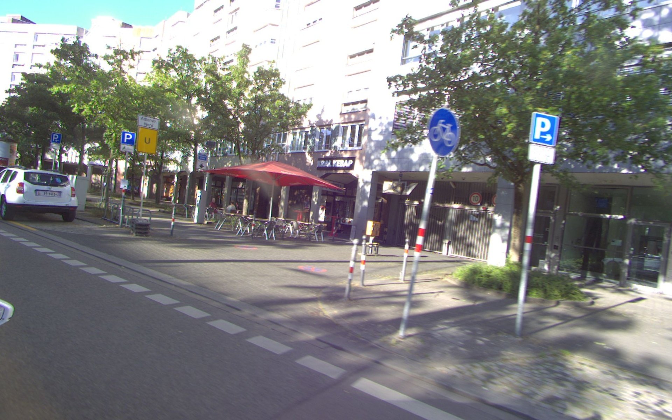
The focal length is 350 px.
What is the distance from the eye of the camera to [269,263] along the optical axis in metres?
8.94

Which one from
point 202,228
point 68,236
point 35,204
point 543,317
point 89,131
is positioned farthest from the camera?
point 89,131

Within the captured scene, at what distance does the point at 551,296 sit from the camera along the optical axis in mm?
7998

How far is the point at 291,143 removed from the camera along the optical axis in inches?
919

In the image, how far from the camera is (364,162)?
1856 cm

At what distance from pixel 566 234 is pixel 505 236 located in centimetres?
357

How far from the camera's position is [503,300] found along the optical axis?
7.76 meters

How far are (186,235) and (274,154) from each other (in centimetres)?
1299

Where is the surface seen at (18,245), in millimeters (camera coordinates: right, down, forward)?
(-6760, 536, 7320)

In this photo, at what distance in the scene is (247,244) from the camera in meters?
12.0

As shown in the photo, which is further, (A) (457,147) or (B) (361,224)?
(B) (361,224)

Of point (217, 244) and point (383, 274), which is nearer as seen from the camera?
point (383, 274)

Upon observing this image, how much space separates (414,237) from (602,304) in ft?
43.4

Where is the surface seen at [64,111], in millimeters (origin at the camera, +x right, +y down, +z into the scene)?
(-13396, -5086, 16918)

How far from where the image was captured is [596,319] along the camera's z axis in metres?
6.85

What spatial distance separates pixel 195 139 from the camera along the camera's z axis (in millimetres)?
21710

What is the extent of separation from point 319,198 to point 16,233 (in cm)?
1420

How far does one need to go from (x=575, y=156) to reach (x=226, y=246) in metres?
9.94

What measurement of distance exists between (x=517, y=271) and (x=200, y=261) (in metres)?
7.97

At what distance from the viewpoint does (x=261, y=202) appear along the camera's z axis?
29.8 metres

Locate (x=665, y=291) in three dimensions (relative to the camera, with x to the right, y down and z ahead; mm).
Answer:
(11292, 2402, 11902)

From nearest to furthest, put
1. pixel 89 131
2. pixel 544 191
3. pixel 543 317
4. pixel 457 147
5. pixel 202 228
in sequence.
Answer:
pixel 457 147 < pixel 543 317 < pixel 202 228 < pixel 544 191 < pixel 89 131

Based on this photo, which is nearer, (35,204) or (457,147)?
(457,147)
